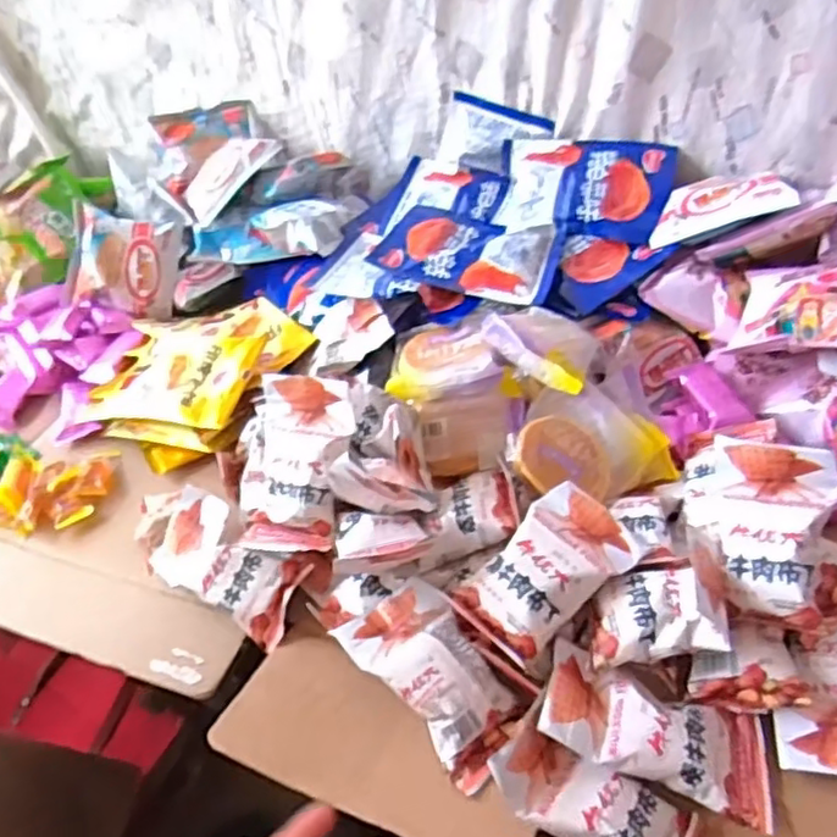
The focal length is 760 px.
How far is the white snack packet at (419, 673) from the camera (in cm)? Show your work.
Edge pixels: (350, 575), (496, 745)
True span ≈ 15.1 cm
Span in the image = √((496 − 350)² + (745 − 575)²) = 224 px
Distance from the camera = focal length × true span / span in the image = 760 × 15.1 / 224 = 51.2 cm
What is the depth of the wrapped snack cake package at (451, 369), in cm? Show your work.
Edge pixels: (384, 388), (491, 348)
True span ≈ 9.8 cm
Span in the image = √((491 − 384)² + (388 − 348)²) = 114 px
Distance from the camera = focal length × true span / span in the image = 760 × 9.8 / 114 = 65.3 cm
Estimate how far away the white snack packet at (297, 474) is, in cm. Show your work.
Edge pixels: (307, 375), (276, 552)
True span ≈ 14.2 cm
Span in the image = √((307 − 276)² + (552 − 375)²) = 180 px
Distance from the camera = focal length × true span / span in the image = 760 × 14.2 / 180 = 60.0 cm
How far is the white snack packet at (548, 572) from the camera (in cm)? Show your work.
Edge pixels: (607, 509), (484, 633)
True span ≈ 12.1 cm
Span in the image = √((607 − 484)² + (633 − 509)²) = 175 px
Distance from the camera = focal length × true span / span in the image = 760 × 12.1 / 175 = 52.5 cm
